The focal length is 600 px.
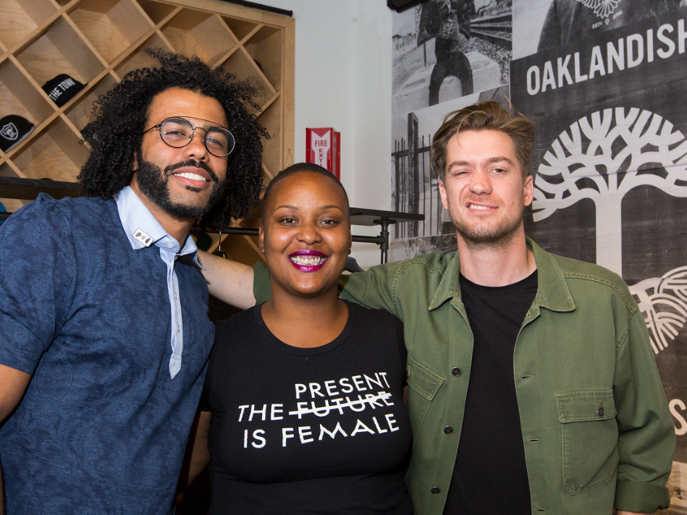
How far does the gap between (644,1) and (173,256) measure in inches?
95.2

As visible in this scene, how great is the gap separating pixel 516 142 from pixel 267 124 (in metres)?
2.37

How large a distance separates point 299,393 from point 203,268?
0.56m

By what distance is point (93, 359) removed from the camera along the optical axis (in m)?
1.18

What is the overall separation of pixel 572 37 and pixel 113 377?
2694 mm

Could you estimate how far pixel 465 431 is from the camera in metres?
1.52

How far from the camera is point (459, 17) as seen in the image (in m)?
3.51

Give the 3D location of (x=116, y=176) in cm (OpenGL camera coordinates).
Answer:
(-60, 21, -156)

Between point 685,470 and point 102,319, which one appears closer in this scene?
point 102,319

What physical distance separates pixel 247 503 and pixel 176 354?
1.18 feet

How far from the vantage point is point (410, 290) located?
1.72 m

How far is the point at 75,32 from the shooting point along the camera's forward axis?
3.00 m

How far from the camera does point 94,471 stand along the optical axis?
1.14 meters

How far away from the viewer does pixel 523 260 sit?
1666mm

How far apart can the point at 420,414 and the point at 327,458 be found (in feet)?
1.15

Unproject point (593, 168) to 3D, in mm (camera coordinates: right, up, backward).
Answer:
(1136, 405, -2834)

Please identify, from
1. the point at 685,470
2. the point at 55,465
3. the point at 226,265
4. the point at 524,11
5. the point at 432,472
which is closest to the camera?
the point at 55,465

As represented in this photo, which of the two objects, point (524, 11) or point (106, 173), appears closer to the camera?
point (106, 173)

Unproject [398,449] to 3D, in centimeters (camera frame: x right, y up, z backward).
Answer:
(12, -44, -139)

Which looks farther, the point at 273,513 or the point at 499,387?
the point at 499,387

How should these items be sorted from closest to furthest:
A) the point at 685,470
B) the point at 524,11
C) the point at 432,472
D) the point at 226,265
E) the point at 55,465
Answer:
the point at 55,465 < the point at 432,472 < the point at 226,265 < the point at 685,470 < the point at 524,11

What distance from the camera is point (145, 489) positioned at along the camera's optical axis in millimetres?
1208

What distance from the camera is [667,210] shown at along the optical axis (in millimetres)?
2595
